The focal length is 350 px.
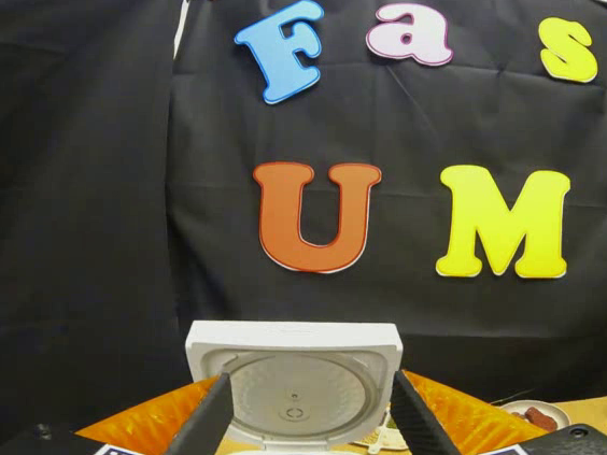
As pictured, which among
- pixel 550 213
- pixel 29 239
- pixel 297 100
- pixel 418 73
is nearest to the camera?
pixel 29 239

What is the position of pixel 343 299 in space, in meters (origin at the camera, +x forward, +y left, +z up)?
(0.781, -0.093, -0.191)

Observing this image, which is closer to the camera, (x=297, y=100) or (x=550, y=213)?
(x=550, y=213)

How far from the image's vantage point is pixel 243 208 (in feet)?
2.790

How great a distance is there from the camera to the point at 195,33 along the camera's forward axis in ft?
2.781

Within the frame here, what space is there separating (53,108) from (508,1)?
116.9 cm

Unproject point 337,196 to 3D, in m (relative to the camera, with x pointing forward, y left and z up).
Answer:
(0.803, -0.080, 0.084)

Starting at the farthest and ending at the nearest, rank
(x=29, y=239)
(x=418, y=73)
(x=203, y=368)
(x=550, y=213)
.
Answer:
(x=418, y=73) > (x=550, y=213) > (x=29, y=239) > (x=203, y=368)

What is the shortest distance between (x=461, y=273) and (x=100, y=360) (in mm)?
884

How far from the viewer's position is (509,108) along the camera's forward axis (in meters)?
0.662

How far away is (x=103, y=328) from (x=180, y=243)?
12.99 inches

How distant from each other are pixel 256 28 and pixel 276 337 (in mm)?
912

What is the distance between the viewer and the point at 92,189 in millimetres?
670

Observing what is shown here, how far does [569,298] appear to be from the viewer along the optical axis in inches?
24.57

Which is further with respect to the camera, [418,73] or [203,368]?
[418,73]

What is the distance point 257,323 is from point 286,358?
52mm

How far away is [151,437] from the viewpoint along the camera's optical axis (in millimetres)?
86

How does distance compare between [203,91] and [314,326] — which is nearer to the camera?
[314,326]

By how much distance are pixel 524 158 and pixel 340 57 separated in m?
0.536

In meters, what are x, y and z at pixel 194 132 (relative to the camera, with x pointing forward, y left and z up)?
(0.854, 0.294, 0.285)

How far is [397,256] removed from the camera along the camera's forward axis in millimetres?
755

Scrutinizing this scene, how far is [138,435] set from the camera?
3.36 inches

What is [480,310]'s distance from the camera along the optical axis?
27.07 inches
